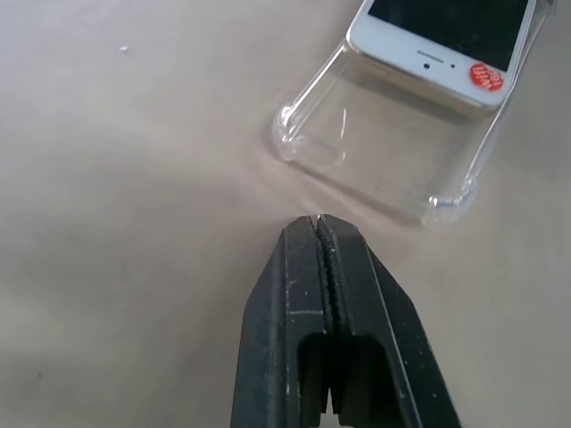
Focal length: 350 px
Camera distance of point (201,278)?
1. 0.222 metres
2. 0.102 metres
2.
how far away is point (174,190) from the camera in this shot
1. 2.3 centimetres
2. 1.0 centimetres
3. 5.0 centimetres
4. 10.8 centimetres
4.
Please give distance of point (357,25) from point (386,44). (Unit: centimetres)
1.1 centimetres
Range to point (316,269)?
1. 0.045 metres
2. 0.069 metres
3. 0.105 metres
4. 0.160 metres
2.
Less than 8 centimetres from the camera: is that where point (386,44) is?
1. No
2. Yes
1.
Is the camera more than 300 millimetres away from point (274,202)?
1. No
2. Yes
1.
